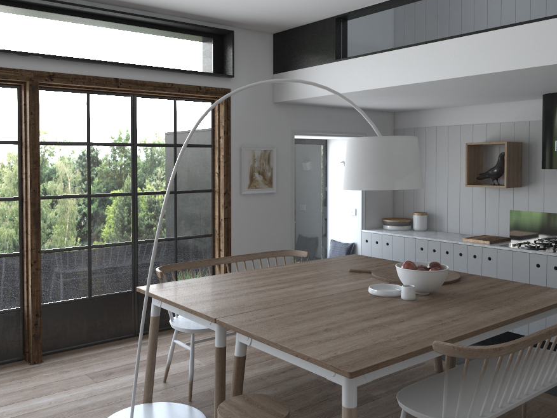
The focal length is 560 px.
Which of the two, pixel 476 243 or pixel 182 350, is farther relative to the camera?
pixel 476 243

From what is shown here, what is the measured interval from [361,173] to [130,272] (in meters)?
2.70

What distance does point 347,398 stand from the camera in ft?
7.51

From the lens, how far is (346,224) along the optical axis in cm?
681

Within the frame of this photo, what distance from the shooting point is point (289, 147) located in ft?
19.2

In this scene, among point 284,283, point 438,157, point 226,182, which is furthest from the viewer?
point 438,157

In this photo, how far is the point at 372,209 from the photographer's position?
6.72 meters

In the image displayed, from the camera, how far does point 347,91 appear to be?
15.9ft

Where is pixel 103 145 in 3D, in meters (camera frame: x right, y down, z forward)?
(-1.49, -0.54, 4.71)

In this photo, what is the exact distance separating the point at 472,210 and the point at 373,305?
340 centimetres

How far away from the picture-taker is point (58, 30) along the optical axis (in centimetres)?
438

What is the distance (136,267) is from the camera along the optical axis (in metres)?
4.98

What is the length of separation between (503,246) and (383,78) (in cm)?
203

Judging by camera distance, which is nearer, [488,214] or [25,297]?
[25,297]

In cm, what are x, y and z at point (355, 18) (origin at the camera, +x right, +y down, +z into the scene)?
(67, -167, 483)

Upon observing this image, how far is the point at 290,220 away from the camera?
5.91 m

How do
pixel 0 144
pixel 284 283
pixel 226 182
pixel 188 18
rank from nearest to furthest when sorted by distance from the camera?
pixel 284 283 < pixel 0 144 < pixel 188 18 < pixel 226 182

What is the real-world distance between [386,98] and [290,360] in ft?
11.3

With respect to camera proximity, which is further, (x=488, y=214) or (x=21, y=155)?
(x=488, y=214)

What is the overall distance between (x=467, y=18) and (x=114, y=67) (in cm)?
279

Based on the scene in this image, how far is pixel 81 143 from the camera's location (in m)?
4.58

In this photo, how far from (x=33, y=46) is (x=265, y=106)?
2239 mm

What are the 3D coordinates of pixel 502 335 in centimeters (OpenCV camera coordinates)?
(209, 117, 535)
